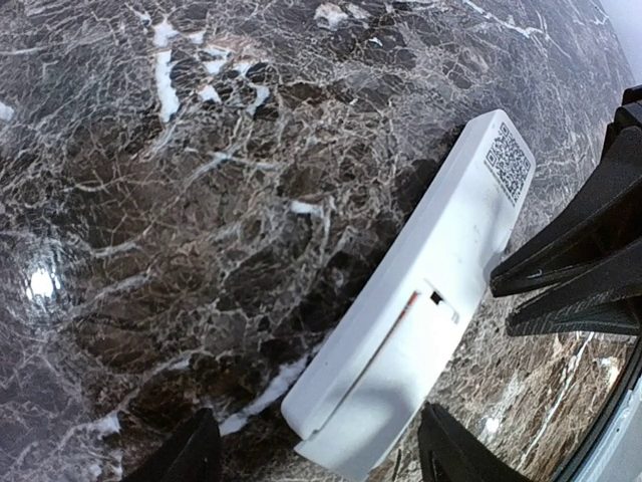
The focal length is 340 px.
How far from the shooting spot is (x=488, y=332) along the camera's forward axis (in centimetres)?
14.5

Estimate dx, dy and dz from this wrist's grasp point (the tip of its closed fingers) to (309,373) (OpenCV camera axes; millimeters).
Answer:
(-3, -13, 10)

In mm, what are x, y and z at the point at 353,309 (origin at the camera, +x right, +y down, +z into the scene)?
(13, 22, 110)

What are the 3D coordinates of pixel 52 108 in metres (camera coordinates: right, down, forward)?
(-0.081, -0.041, 0.080)

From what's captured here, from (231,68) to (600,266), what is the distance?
0.135 m

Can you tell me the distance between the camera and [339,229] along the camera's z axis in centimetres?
11.6

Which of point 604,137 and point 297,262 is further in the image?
point 604,137

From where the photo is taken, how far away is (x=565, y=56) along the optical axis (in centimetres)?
21.2

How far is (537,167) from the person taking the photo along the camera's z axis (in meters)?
0.170

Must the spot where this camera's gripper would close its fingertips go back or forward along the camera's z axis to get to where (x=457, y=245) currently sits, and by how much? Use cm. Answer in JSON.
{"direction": "forward", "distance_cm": 1.7}

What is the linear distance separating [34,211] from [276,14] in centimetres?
10.8

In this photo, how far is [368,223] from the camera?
0.396ft

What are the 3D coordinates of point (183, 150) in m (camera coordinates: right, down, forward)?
(-0.039, -0.028, 0.097)

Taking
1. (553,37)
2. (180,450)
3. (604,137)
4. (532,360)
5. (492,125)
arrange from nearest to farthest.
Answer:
(180,450) → (492,125) → (532,360) → (553,37) → (604,137)

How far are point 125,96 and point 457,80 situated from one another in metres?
0.145

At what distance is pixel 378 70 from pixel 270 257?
87 mm

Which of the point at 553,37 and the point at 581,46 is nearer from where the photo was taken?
the point at 553,37

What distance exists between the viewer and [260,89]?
107 mm

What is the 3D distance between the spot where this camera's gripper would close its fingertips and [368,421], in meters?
0.014

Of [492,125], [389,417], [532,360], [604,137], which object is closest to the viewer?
[389,417]

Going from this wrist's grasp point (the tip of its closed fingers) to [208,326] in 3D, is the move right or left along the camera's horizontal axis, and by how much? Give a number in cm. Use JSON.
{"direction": "left", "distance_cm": 3.4}

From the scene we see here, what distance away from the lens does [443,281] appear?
0.106m

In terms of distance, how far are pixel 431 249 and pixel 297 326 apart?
0.050 m

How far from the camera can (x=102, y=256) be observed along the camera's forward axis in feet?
0.285

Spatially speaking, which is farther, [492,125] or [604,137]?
[604,137]

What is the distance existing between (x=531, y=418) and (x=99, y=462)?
0.222 m

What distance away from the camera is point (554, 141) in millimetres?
182
